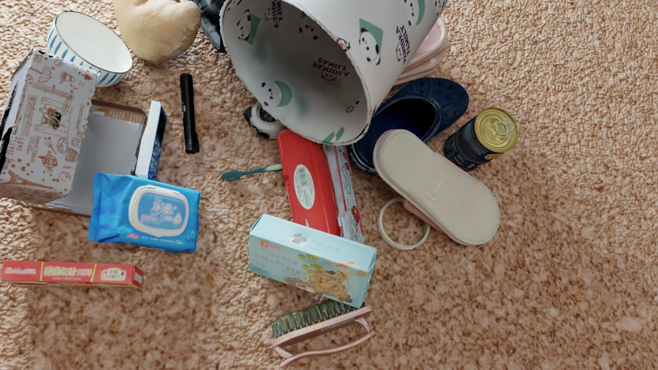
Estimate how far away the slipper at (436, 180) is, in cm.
74.5
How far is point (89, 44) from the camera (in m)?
0.666
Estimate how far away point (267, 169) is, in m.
0.742
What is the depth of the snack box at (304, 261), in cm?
65.6
